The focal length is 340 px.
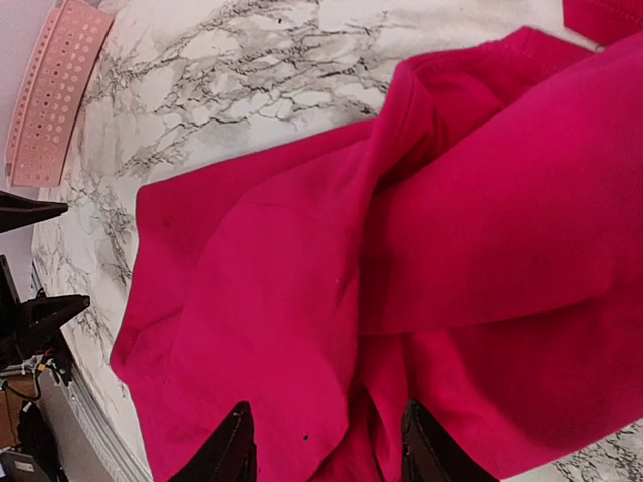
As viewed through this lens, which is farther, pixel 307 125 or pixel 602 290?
pixel 307 125

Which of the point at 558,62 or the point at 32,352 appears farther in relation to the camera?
the point at 32,352

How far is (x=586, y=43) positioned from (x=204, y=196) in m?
0.224

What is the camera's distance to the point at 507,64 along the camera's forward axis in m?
0.116

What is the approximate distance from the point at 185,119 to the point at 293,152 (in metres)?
0.120

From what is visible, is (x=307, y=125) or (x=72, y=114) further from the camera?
(x=72, y=114)

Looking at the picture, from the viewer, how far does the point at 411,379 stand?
0.129 metres

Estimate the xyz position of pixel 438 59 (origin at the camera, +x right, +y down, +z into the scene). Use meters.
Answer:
(0.046, -0.071, 0.118)

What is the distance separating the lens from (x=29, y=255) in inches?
22.03

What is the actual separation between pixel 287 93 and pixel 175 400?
0.210 metres

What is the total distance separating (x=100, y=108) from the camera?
0.333 metres

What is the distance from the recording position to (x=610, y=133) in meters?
0.078

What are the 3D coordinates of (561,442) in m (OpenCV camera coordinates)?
(0.084, 0.072, 0.086)

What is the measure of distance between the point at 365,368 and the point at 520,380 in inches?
2.34

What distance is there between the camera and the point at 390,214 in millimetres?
117

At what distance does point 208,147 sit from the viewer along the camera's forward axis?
0.217 m

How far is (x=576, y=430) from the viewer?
0.083m
